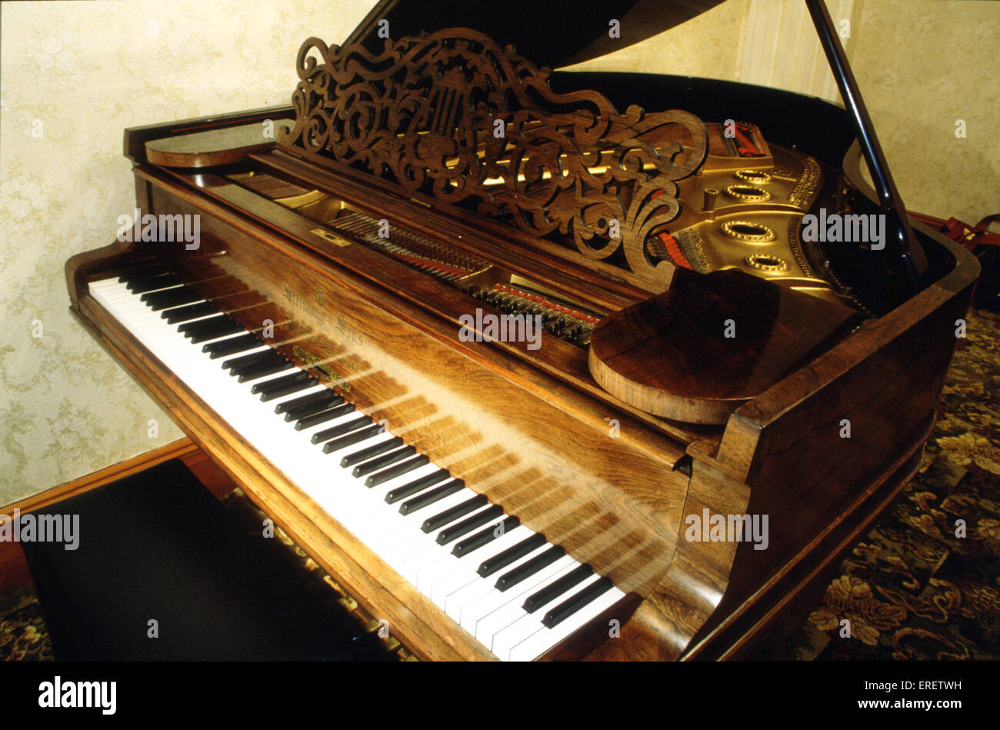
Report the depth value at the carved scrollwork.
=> It's 146 centimetres away.
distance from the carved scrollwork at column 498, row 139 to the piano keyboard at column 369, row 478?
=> I'd say 58 centimetres.
